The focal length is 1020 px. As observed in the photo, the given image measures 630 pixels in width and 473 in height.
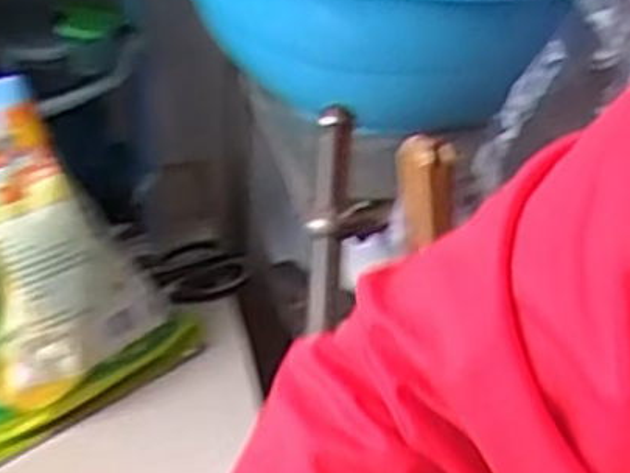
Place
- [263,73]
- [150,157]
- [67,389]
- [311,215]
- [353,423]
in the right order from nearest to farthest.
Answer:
[353,423] → [311,215] → [263,73] → [67,389] → [150,157]

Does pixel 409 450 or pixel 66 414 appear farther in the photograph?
pixel 66 414

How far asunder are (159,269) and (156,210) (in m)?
0.086

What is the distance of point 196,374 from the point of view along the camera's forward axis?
81.2 cm

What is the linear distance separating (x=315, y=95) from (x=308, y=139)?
3.2cm

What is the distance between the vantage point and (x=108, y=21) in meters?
0.842

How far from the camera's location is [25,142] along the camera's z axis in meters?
0.708

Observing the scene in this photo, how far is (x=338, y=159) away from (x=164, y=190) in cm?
40.1

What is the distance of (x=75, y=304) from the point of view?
72.8 cm

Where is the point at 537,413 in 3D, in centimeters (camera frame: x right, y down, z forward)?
(6.6, 5.3, 30.3)

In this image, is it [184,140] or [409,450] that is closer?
[409,450]

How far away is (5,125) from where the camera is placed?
706 millimetres

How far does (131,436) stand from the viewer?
29.30 inches

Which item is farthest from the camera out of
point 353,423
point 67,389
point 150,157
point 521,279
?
point 150,157

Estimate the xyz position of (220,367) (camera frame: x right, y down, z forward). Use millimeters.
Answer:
(-74, 103, 822)

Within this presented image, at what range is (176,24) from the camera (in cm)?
93.0

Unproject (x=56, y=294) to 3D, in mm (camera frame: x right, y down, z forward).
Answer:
(-177, 39, 724)

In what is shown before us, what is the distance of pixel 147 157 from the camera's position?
101.0 cm

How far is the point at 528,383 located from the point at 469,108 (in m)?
0.377

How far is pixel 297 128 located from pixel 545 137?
161mm

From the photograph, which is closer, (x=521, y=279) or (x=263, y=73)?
(x=521, y=279)

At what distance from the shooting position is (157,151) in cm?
101.1

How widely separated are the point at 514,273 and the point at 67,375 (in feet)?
1.610
